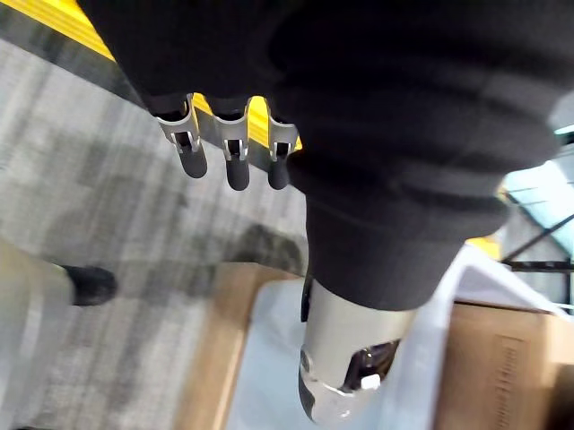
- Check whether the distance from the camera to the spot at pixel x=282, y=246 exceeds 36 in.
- Nope
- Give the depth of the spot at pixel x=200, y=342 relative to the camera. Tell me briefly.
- It's roughly 22.3 in from the lens.
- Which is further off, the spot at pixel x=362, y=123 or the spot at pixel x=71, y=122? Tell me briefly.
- Probably the spot at pixel x=71, y=122.
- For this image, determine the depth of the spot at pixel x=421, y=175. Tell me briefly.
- 2.2 in from the camera.
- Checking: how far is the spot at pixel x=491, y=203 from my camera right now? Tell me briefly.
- Maybe 2.5 in.
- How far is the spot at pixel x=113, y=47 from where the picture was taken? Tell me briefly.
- Estimated at 2.9 in.
